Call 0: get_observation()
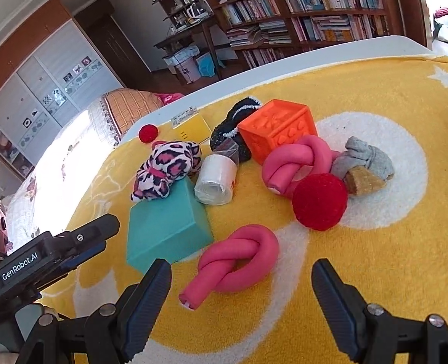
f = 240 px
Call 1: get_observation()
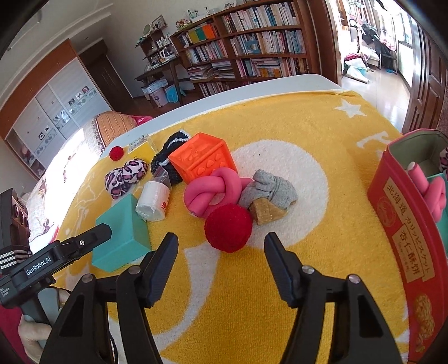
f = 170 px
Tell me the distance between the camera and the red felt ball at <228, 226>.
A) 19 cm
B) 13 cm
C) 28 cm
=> B
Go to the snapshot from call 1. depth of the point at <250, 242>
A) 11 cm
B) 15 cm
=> B
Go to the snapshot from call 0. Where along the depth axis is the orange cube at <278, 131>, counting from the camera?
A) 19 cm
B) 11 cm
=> A
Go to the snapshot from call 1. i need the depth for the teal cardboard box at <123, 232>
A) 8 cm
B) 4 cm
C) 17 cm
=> C
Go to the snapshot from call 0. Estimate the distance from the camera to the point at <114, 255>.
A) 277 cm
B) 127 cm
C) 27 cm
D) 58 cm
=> C
